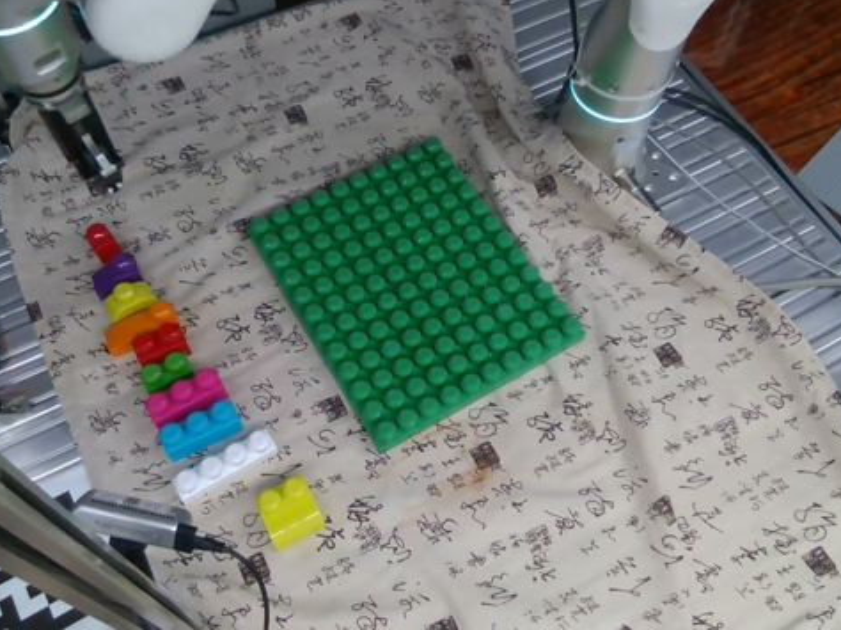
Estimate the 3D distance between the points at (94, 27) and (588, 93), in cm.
63.0
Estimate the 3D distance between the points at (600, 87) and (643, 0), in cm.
15.9
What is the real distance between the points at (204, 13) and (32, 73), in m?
0.222
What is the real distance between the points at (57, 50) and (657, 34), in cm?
64.8
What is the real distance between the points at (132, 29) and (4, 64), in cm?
20.0
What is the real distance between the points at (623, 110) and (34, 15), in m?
0.694
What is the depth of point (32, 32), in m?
0.766
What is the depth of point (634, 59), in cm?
98.0
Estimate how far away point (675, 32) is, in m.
0.947
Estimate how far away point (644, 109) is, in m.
1.064
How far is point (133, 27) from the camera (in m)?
0.672
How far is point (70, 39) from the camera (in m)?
0.807
